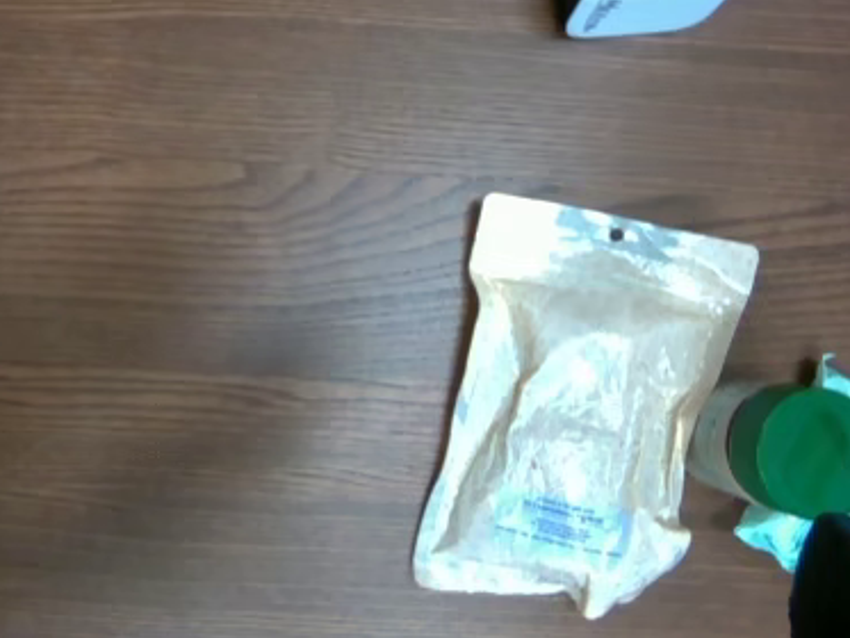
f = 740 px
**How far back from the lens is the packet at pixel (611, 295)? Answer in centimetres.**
about 41.9 cm

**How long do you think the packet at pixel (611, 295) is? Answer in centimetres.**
about 21.9 cm

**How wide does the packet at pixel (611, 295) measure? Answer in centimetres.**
about 13.1 cm

